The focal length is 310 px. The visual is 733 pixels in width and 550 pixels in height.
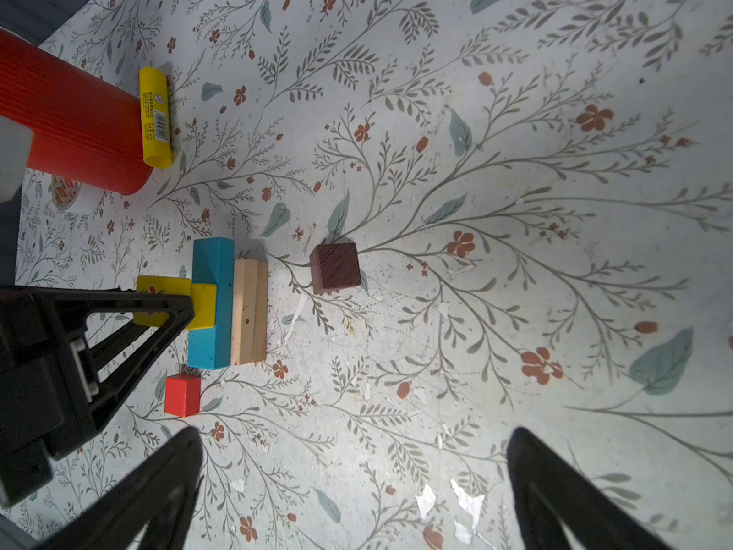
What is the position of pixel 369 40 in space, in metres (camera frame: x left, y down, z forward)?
(-0.001, -0.165, 0.228)

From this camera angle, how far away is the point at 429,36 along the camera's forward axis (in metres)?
0.209

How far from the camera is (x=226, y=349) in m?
0.225

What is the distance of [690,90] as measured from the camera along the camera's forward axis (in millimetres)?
152

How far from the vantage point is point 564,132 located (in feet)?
0.566

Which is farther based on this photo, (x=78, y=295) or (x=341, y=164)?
(x=341, y=164)

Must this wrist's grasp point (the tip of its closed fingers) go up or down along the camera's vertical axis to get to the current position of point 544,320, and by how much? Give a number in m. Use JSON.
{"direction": "up", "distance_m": 0.026}

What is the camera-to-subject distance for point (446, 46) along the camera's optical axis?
203 millimetres

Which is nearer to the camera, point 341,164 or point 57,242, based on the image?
point 341,164

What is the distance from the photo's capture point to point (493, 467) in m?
0.178

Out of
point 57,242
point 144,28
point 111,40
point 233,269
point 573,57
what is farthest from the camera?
point 57,242

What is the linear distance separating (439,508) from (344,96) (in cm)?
27.0

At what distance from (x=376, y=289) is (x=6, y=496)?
185 mm

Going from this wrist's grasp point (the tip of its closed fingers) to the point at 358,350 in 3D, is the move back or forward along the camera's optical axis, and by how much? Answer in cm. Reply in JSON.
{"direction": "forward", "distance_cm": 12.2}

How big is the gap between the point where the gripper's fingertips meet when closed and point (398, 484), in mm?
131

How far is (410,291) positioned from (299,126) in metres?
0.158

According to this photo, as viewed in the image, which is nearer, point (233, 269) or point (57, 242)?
point (233, 269)

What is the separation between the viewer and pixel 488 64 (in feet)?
0.628

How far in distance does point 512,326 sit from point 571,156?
0.092m

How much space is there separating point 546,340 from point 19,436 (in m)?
0.235

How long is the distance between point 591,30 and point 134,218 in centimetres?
43.2

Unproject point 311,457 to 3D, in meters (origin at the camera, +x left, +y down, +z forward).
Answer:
(0.041, 0.125, 0.228)

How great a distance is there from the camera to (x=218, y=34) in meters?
0.302

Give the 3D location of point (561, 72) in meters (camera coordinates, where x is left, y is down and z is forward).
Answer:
(-0.109, -0.107, 0.175)

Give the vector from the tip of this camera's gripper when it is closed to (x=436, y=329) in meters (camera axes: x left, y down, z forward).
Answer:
(-0.048, -0.017, 0.100)

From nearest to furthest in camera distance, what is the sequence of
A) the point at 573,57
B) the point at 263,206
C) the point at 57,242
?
the point at 573,57
the point at 263,206
the point at 57,242

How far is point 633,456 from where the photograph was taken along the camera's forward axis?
153 mm
